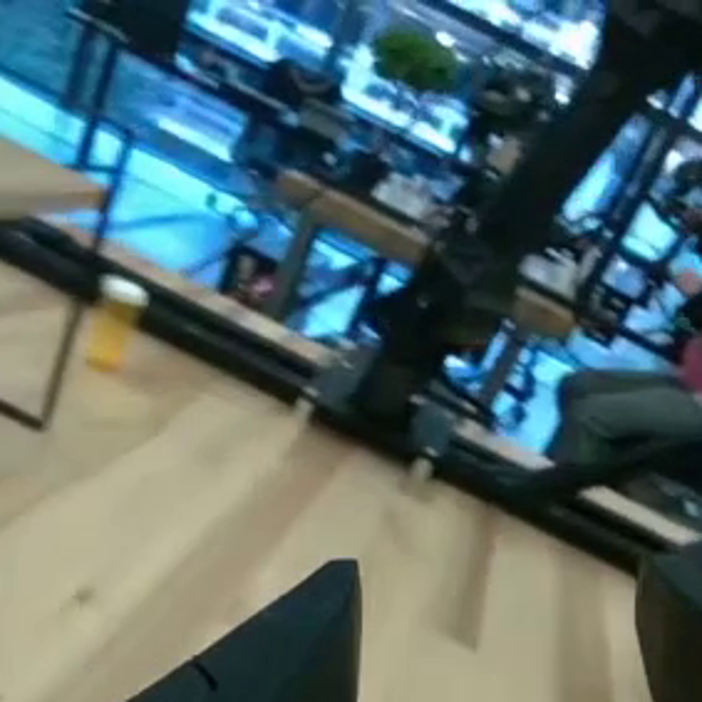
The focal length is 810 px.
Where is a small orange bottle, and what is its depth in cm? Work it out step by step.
Location: (115, 313)
Endpoints: (93, 366), (128, 281)
Size in the image = √((128 − 93)² + (366 − 281)²) = 92 px
Real size ≈ 6.7 cm
Distance = focal length × real size / size in the image = 810 × 6.7 / 92 = 59.0 cm
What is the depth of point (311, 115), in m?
3.609
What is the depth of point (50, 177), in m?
0.393
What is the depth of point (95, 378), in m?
0.556
